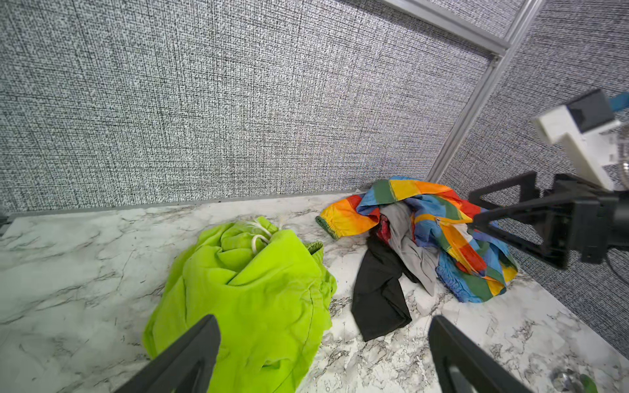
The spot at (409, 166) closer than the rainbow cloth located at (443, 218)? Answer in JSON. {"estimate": false}
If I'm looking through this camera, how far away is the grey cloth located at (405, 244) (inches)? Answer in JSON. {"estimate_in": 19.9}
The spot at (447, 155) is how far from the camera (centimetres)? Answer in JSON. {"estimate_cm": 85.7}
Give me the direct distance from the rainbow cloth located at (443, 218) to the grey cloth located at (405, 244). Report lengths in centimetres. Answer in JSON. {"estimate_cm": 10.0}
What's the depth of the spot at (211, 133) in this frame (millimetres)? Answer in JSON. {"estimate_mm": 490}
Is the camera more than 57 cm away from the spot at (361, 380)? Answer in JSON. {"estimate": false}
